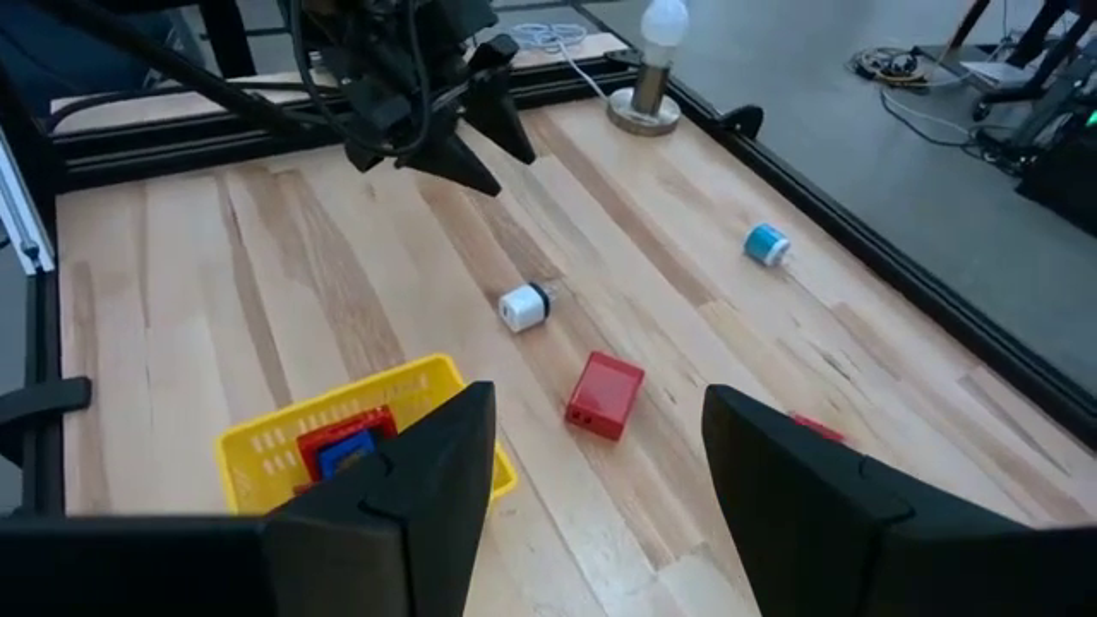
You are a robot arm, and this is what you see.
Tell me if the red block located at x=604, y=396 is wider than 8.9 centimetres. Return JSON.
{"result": false}
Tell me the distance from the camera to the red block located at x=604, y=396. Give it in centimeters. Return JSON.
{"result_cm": 41.9}
